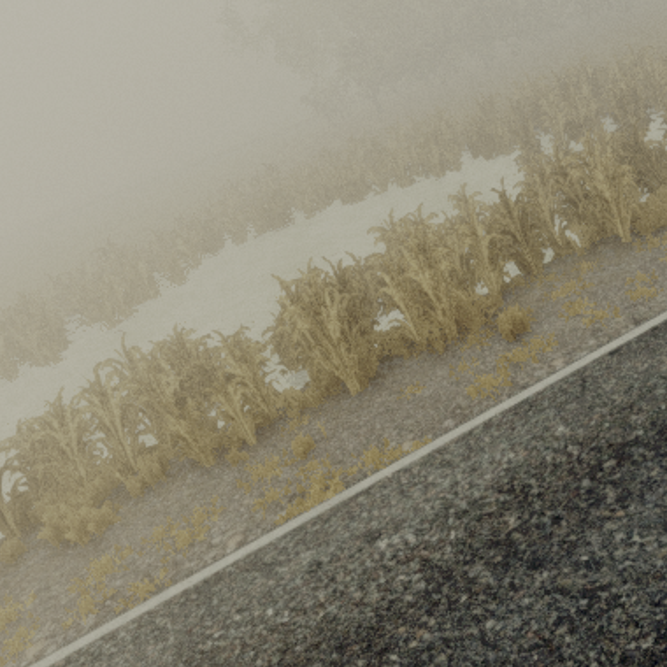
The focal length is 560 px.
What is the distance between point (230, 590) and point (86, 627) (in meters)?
1.94

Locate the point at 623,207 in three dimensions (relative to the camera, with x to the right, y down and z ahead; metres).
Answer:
(5.17, -2.22, 9.16)

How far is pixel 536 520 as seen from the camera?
5.41 meters

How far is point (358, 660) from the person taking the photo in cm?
515

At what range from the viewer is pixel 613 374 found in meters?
6.60

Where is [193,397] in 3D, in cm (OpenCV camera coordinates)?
(-247, 108, 1116)

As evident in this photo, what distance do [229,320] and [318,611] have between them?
38.6ft

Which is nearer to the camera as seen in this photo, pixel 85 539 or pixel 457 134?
pixel 85 539

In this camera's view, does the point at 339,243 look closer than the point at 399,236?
No

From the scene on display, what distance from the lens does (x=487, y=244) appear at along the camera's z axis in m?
9.19

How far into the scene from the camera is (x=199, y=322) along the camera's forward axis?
1770 centimetres

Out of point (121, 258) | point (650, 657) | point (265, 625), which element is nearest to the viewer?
point (650, 657)

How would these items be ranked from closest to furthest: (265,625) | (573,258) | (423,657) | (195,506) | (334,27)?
(423,657) → (265,625) → (195,506) → (573,258) → (334,27)

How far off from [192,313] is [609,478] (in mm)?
15187

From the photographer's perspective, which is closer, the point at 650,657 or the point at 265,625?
the point at 650,657

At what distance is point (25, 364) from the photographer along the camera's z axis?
1937 cm

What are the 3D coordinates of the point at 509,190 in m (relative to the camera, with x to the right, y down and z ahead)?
(5.54, -4.50, 16.59)

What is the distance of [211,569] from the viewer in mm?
7049

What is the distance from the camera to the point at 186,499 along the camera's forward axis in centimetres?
872

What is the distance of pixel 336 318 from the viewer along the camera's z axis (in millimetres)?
8708

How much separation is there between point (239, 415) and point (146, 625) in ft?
9.47

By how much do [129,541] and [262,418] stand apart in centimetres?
230
